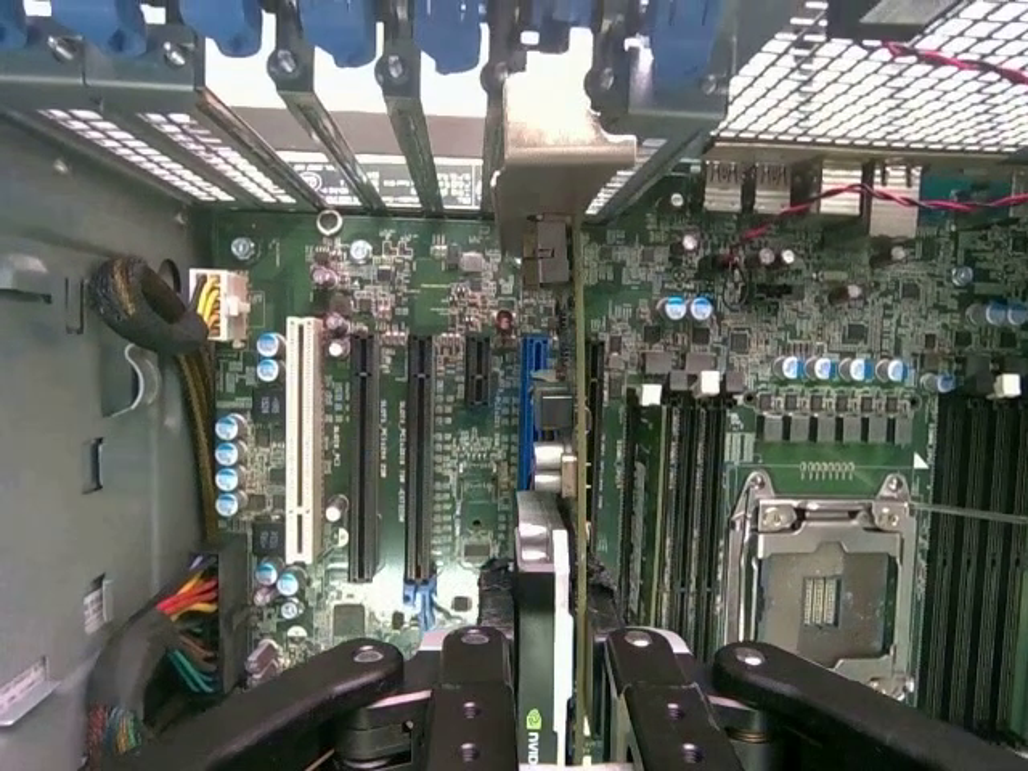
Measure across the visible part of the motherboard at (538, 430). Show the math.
Physical span ≈ 27.2 cm
Opposite edges: (219, 423), (939, 439)
Apparent span = √((939 - 219)² + (439 - 423)²) = 720 px
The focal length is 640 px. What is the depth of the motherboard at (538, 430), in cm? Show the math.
Depth = focal length · physical span / apparent span = 640 · 27.2 / 720 = 24.2 cm
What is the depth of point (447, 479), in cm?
23.5
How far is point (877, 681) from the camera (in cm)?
24.8
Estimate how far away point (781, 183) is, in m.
0.220
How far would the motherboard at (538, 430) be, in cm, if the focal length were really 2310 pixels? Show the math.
Depth = focal length · physical span / apparent span = 2310 · 27.2 / 720 = 87.3 cm
